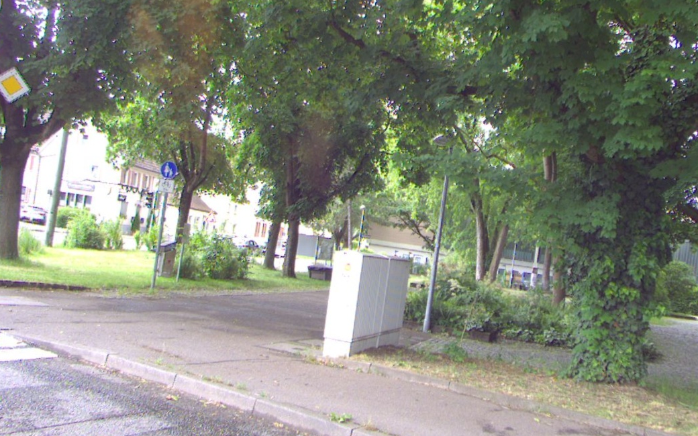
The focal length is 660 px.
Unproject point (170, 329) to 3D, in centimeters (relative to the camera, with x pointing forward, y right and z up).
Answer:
(963, -255, -154)

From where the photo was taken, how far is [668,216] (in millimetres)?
7915

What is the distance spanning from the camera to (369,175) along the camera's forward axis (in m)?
28.6

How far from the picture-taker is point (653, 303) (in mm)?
8159

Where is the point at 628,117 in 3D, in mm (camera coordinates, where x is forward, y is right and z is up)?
(6068, 2620, 902)

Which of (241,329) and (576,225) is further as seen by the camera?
(241,329)

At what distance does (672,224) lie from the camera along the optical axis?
314 inches

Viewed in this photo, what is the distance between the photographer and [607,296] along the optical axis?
8.29 metres

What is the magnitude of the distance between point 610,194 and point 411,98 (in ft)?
14.1

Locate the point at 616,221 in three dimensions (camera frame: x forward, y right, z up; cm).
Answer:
(711, 294, -4)

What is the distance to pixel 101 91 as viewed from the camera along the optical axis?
14973 mm

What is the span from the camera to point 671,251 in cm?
857

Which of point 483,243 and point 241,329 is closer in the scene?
point 241,329

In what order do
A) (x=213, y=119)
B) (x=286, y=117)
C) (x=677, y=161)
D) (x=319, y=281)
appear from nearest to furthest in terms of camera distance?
1. (x=677, y=161)
2. (x=286, y=117)
3. (x=319, y=281)
4. (x=213, y=119)

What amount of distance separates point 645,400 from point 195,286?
1274 cm

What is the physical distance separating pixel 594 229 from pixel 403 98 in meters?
3.54

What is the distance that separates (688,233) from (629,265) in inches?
1003

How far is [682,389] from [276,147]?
16.1 meters

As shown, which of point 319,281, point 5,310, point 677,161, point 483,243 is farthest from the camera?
point 483,243

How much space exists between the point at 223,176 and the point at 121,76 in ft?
56.3

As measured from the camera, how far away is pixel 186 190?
31.3 m

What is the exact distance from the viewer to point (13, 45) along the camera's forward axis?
49.7 feet
